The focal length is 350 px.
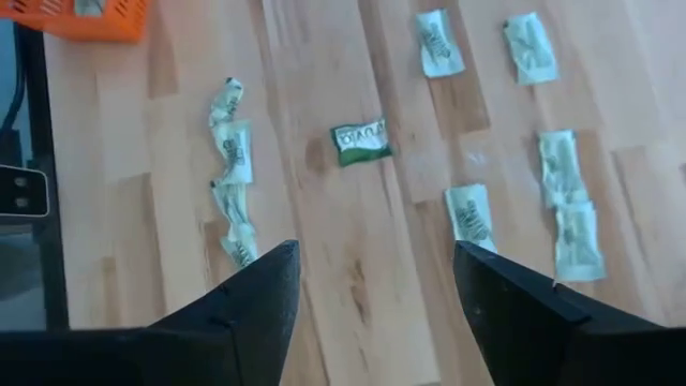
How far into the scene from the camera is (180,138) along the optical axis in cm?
32.0

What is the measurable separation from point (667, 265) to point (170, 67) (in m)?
0.46

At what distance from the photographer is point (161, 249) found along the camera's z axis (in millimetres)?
309

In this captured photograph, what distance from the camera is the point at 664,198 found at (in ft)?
0.90

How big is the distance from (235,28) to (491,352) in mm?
343

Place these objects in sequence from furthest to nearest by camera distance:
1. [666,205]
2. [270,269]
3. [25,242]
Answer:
[25,242] → [666,205] → [270,269]

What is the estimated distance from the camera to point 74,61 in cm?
34.2

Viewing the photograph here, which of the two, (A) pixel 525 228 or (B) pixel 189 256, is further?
(B) pixel 189 256

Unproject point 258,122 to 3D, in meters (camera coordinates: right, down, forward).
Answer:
(-0.080, -0.064, 0.314)

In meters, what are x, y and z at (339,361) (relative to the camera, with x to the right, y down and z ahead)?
(-0.007, 0.138, 0.284)

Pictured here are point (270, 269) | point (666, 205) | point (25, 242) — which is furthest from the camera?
point (25, 242)

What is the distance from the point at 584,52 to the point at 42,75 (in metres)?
0.51

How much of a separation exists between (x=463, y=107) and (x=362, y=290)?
17.7cm

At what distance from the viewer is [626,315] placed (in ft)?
0.20

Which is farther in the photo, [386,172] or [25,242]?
[25,242]

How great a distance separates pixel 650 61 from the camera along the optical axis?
0.29 meters

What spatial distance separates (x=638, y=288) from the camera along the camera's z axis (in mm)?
268

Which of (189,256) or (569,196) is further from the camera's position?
(189,256)

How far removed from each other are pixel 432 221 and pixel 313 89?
0.513ft

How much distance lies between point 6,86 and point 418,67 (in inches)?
15.20

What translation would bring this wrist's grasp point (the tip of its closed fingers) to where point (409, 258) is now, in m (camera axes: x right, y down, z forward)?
(0.041, 0.035, 0.179)

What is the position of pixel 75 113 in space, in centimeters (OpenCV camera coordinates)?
(-26.5, -7.9, 33.5)

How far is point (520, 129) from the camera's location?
0.953ft

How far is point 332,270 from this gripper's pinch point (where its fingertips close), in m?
0.19

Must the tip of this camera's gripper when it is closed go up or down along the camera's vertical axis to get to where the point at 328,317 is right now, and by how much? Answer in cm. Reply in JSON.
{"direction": "down", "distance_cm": 8.4}

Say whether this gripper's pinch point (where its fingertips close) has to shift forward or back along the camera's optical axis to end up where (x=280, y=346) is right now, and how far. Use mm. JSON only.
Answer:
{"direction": "back", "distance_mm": 24}

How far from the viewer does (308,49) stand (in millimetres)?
318
